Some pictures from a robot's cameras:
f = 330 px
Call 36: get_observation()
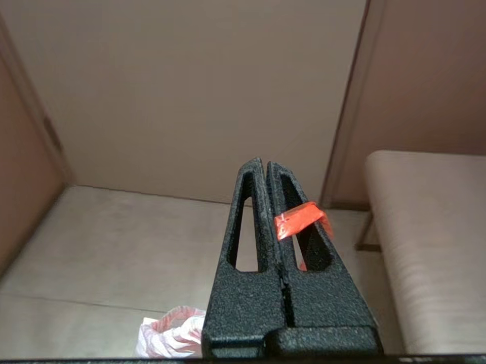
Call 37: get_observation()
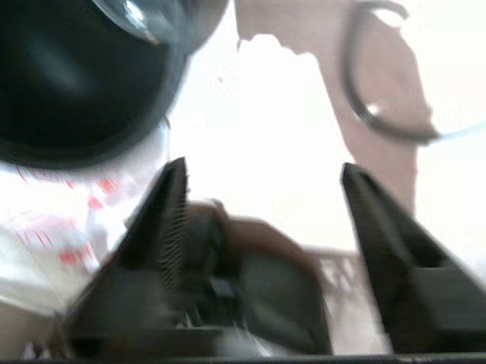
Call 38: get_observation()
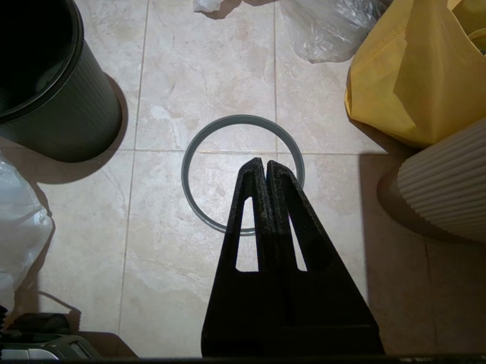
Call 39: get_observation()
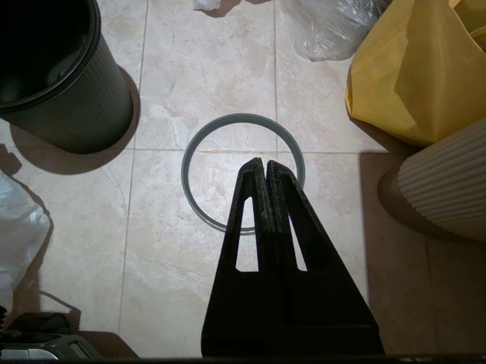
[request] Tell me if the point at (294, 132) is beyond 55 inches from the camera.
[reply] no
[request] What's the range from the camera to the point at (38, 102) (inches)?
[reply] 17.0 inches
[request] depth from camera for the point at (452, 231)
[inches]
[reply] 22.5 inches
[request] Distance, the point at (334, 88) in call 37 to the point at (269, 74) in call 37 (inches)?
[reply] 3.7 inches
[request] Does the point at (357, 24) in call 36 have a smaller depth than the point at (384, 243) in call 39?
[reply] no
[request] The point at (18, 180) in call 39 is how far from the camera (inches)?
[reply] 25.9 inches
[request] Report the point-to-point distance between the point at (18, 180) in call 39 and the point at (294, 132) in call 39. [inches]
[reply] 23.0 inches
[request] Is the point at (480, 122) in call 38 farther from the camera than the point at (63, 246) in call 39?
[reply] no
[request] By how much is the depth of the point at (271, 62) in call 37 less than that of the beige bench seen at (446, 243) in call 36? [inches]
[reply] 7.8 inches
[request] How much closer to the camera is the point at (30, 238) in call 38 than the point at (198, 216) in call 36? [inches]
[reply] 25.5 inches
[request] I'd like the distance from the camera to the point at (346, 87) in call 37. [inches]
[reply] 17.9 inches
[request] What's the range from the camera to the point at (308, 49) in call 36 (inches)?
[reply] 34.3 inches
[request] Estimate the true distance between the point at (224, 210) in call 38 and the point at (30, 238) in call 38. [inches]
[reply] 14.5 inches
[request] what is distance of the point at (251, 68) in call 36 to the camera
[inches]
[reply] 36.5 inches
